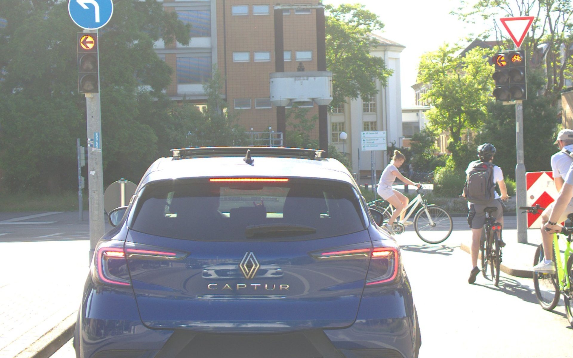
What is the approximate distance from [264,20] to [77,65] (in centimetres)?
2852

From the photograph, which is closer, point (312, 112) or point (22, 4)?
point (22, 4)

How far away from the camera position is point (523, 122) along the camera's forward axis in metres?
38.5

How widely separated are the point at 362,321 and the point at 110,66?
49.7 metres

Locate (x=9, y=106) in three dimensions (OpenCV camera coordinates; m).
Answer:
(-13.44, -3.35, 49.95)

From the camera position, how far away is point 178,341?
4.84 m

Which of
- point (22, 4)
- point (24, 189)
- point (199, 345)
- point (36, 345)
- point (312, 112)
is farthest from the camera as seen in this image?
point (312, 112)

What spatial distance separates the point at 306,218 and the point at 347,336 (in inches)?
23.7

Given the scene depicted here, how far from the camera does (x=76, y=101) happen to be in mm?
52622

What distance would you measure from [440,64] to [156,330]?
7546 centimetres

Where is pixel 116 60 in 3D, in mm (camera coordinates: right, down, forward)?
(-8867, -6035, 53902)

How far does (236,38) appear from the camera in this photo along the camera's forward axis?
7939 centimetres

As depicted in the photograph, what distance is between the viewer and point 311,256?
495cm

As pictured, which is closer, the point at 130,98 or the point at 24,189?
the point at 130,98

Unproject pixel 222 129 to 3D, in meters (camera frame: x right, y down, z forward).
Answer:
(-2.49, -1.82, 41.16)

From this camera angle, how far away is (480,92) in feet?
248

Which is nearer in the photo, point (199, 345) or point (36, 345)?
point (199, 345)

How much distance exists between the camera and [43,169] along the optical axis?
51.9 meters

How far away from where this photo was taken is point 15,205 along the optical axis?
52042 millimetres

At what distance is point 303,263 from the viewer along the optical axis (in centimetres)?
490

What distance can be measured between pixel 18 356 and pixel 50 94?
46.5 meters

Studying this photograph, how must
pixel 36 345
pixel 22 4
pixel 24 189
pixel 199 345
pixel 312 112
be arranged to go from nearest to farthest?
pixel 199 345 < pixel 36 345 < pixel 22 4 < pixel 24 189 < pixel 312 112

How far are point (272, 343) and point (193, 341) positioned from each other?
0.38 meters
